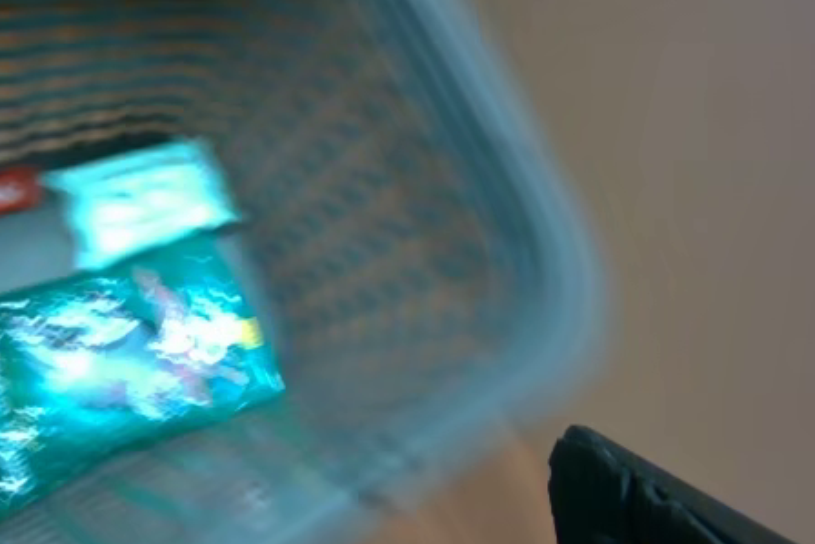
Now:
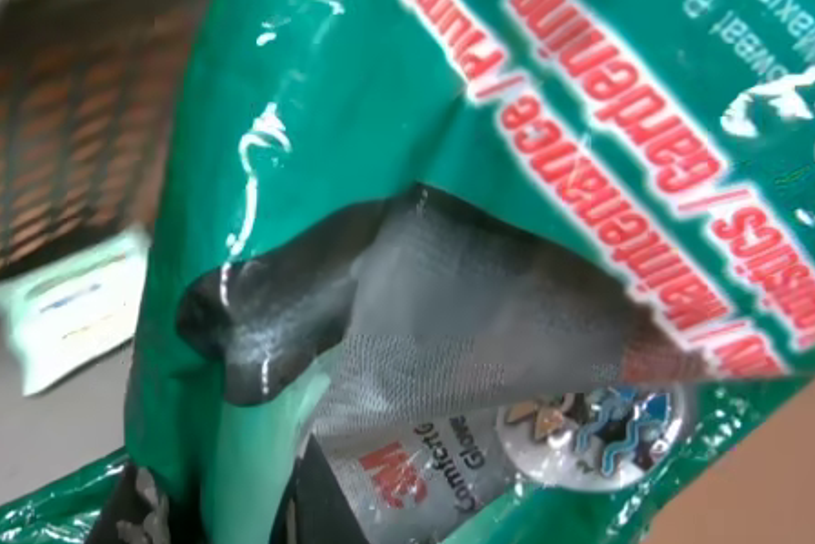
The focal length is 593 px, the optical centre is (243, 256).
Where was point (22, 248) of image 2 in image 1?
[97, 134]
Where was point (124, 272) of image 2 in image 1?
[179, 181]
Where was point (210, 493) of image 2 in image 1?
on the gripper
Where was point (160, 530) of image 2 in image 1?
on the gripper
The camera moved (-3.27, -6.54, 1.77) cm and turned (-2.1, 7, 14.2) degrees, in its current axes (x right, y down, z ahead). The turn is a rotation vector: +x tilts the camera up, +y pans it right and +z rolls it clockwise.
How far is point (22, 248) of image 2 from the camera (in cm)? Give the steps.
In image 1: (97, 134)
Lens distortion: small
With the camera's turn undone = (97, 134) rotated by (2.1, -7, -14.2) degrees = (-13, 157)
Shift in y = 157 - 248 = -91 px
Pixels from centre = 157 - 256 = -99 px
Depth = (focal length * move down - pixels from centre * move ahead) / shift = (593 * (-6.54) - (-99) * 1.77) / (-91) = (-3878.22 - (-175.23)) / (-91) = -3702.99 / (-91) = 40.7 cm
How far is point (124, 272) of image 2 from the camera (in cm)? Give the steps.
In image 1: (179, 181)
Lens distortion: small
With the camera's turn undone = (179, 181) rotated by (2.1, -7, -14.2) degrees = (85, 185)
Shift in y = 185 - 272 = -87 px
Pixels from centre = 185 - 256 = -71 px
Depth = (focal length * move down - pixels from centre * move ahead) / shift = (593 * (-6.54) - (-71) * 1.77) / (-87) = (-3878.22 - (-125.67)) / (-87) = -3752.55 / (-87) = 43.1 cm
